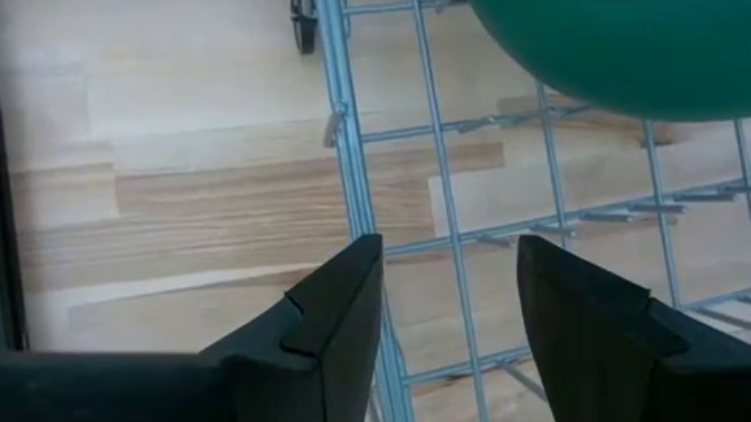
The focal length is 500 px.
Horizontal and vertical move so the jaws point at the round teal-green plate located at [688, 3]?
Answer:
8.1 cm right, 5.1 cm up.
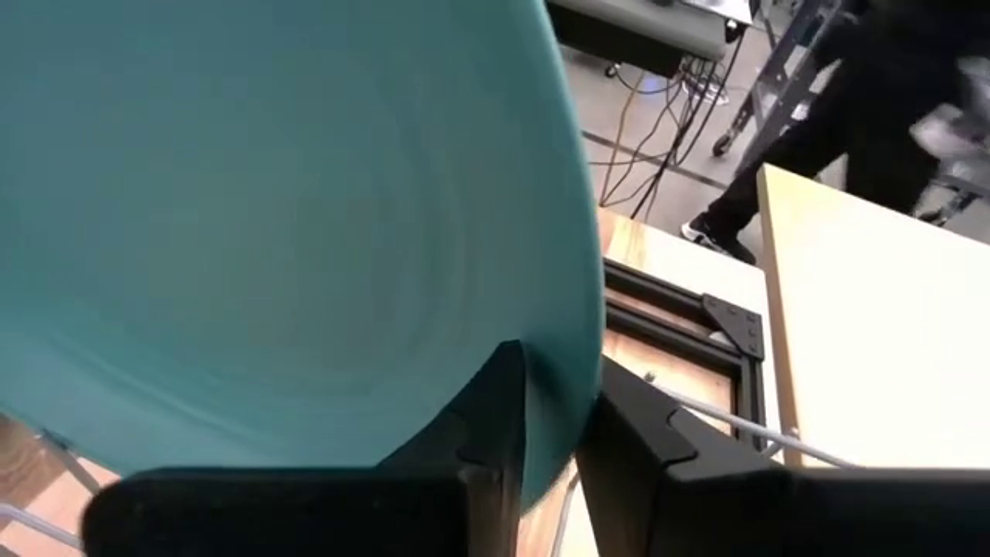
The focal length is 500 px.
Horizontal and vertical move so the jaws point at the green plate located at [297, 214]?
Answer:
6.5 cm left, 2.6 cm up.
